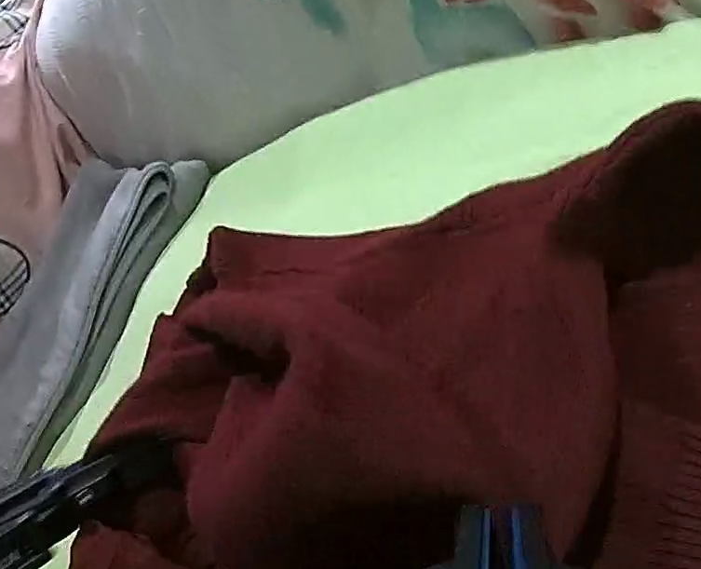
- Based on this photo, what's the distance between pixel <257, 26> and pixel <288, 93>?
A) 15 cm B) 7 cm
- B
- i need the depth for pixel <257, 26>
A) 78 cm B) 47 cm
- B
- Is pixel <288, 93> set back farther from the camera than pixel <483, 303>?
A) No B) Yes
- B
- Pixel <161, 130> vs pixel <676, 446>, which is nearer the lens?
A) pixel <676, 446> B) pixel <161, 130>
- A
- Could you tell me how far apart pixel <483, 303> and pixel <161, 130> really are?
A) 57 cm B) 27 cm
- A
